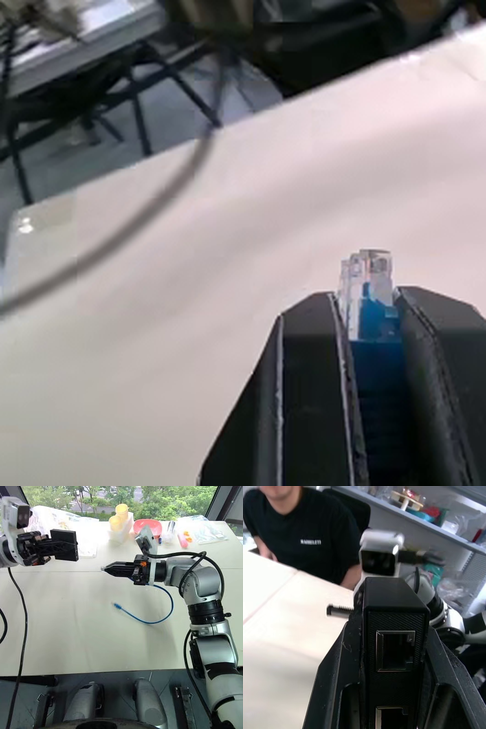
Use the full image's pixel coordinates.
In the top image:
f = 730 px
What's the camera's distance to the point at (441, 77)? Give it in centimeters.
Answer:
Looks like 58 cm.
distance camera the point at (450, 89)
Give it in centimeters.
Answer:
Roughly 56 cm from the viewpoint.
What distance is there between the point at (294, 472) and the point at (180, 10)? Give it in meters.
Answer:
I'd say 0.16 m.
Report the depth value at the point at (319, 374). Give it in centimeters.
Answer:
The depth is 7 cm.
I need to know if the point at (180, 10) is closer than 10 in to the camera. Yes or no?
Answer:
Yes.
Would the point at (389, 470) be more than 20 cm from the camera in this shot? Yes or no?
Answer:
No.
